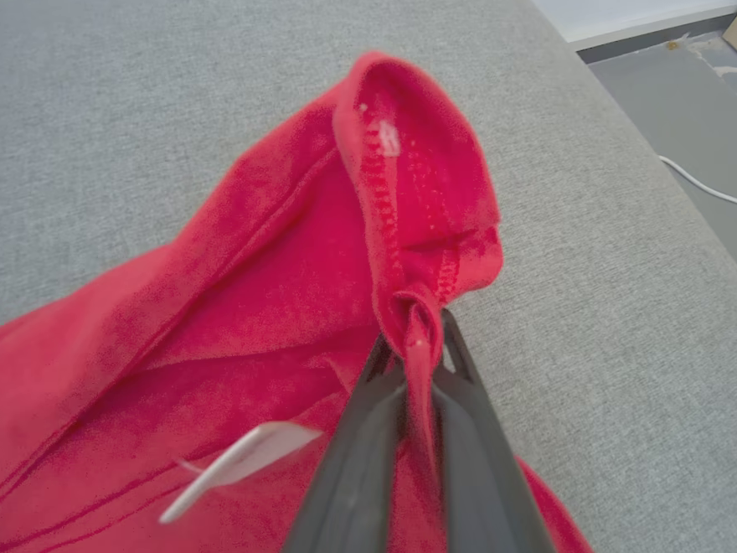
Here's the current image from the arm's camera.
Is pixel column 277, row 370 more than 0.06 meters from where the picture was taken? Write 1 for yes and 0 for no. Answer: 1
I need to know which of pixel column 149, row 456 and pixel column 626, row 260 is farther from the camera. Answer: Pixel column 626, row 260 is more distant.
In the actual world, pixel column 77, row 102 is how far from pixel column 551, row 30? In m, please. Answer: ~0.278 meters
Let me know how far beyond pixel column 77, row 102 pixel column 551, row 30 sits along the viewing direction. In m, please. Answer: Around 0.046 meters, I think.
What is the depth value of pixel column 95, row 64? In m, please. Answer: About 0.237 meters.
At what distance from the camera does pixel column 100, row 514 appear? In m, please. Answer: Somewhere near 0.142 meters.
